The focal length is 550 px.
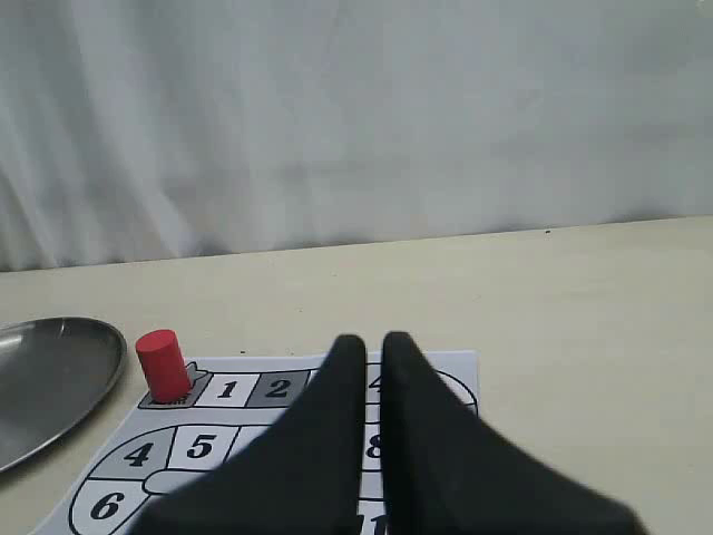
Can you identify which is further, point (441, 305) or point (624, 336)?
point (441, 305)

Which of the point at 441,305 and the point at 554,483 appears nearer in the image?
the point at 554,483

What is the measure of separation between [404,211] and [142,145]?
0.361m

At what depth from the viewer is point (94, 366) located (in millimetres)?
544

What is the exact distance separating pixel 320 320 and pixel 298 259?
17.3 cm

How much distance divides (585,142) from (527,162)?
71 millimetres

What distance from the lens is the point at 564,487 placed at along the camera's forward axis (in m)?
0.062

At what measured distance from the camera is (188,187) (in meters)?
0.755

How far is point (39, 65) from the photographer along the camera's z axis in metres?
0.694

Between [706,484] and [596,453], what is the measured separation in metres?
0.064

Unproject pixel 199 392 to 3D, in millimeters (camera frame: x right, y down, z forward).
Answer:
(-137, 130, 487)

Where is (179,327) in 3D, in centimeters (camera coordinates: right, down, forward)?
(-19.0, 8.9, 60.0)

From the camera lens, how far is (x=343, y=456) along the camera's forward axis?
6.9 cm

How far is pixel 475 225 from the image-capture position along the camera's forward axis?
0.741m

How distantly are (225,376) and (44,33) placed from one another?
0.490 meters

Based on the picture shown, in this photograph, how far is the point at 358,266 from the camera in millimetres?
682

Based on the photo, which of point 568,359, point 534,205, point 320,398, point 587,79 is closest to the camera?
point 320,398

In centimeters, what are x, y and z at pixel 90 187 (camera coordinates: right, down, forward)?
(-36.6, -8.0, 76.6)

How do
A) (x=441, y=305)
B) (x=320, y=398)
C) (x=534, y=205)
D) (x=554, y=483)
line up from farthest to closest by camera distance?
(x=534, y=205) → (x=441, y=305) → (x=320, y=398) → (x=554, y=483)

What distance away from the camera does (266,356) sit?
527 millimetres

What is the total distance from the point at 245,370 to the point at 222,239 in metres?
0.312

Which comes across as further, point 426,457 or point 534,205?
point 534,205

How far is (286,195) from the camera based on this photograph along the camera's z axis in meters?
0.747
